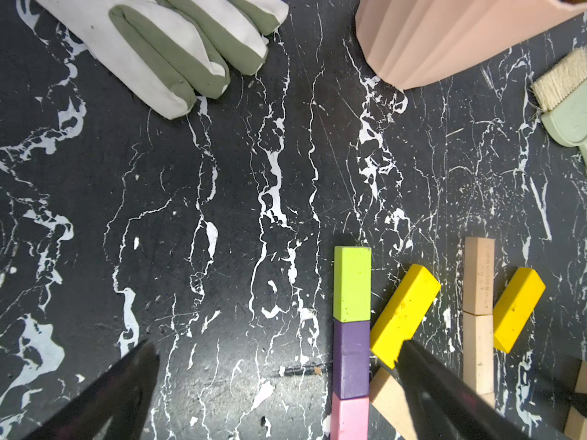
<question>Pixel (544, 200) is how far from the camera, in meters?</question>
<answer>About 0.328 m</answer>
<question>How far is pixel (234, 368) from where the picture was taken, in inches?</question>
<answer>About 7.9 in</answer>
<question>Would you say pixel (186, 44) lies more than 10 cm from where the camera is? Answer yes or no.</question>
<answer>Yes</answer>
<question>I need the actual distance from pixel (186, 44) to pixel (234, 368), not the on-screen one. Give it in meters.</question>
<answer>About 0.242 m</answer>
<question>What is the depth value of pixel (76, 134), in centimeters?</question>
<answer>About 16.8 cm</answer>
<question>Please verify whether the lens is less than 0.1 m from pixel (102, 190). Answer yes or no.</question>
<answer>No</answer>
